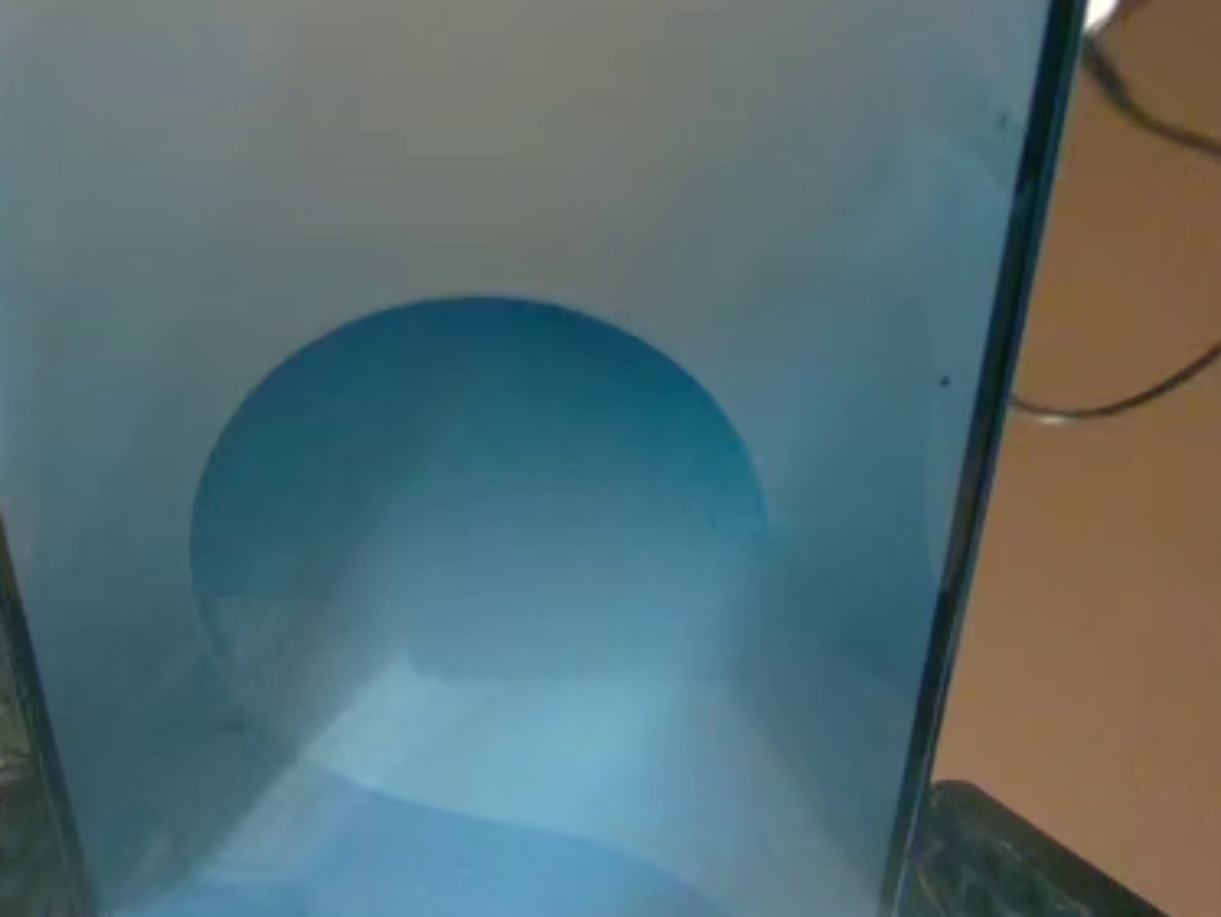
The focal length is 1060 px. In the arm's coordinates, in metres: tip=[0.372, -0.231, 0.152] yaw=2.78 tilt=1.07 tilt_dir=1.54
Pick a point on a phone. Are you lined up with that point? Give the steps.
Phone: at (475, 194)
Where the gripper would land if lowered straight down: (497, 830)
Error right in the picture: about 0.022 m, ignoring height (the point only appears left of the landing spot because of the viewpoint)
Error up in the picture: about 0.033 m
Picture right, in the arm's axes = (cos(yaw), sin(yaw)) = (cos(2.78), sin(2.78)) = (-0.935, 0.354)
Picture up, in the arm's axes = (-sin(yaw), cos(yaw)) = (-0.354, -0.935)
Move = error right * picture right + error up * picture up = 0.022 * (-0.935, 0.354) + 0.033 * (-0.354, -0.935) = (-0.032, -0.023) m
Target = tip + move = (0.372, -0.231) + (-0.032, -0.023) = (0.340, -0.254) m
Distance to move = sqrt((-0.032)^2 + (-0.023)^2) = 0.039 m
Lined up (within 0.02 m)? 0.039 >= 0.02, so no
